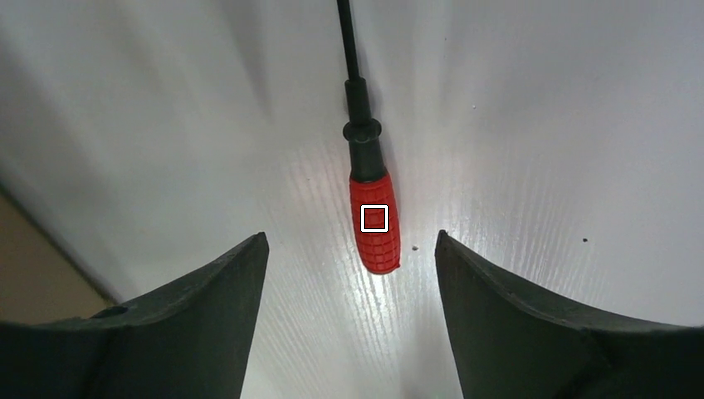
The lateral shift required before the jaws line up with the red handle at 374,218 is 1 cm to the right.
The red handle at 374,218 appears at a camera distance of 17 cm.
